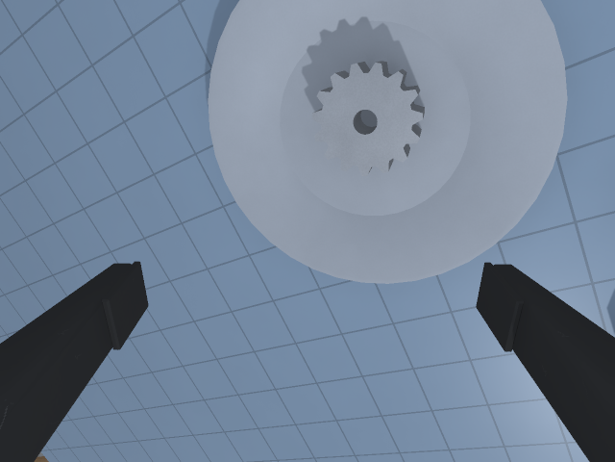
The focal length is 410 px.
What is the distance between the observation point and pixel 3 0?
0.277 meters

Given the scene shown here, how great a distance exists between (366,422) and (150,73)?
1.019 feet

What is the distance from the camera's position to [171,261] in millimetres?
328

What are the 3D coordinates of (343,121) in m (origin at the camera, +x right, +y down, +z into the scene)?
(0.019, -0.058, 0.216)

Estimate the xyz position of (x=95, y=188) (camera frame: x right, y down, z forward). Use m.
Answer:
(-0.167, -0.034, 0.320)

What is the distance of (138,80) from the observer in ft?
0.891

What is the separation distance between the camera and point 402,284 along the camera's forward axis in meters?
0.275

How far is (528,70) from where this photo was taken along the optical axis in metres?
0.194

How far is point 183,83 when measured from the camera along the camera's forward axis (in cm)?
26.3

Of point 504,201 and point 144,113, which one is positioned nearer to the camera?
point 504,201

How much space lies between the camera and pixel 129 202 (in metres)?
0.316

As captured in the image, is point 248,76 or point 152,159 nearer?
point 248,76

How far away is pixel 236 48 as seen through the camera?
0.229m

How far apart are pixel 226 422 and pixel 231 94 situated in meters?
0.305

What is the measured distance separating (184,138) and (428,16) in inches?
6.68

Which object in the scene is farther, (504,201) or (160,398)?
(160,398)

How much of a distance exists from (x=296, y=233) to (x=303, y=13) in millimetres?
128
